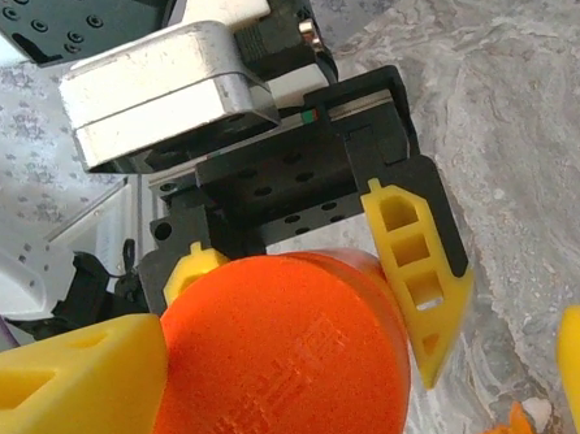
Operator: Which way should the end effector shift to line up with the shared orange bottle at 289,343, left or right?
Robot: Relative to the end effector, the shared orange bottle at 289,343 falls on the left.
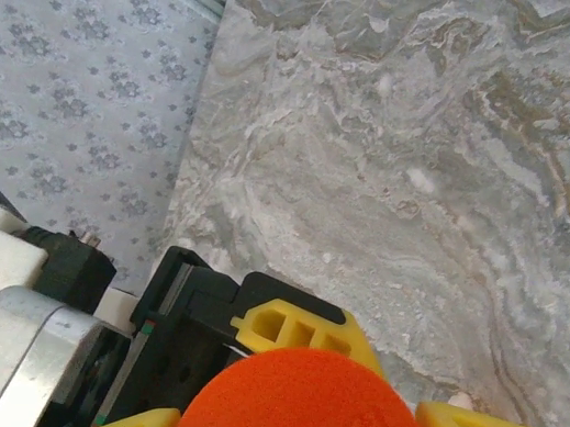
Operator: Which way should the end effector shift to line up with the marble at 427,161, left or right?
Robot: Relative to the end effector, the marble at 427,161 falls on the right.
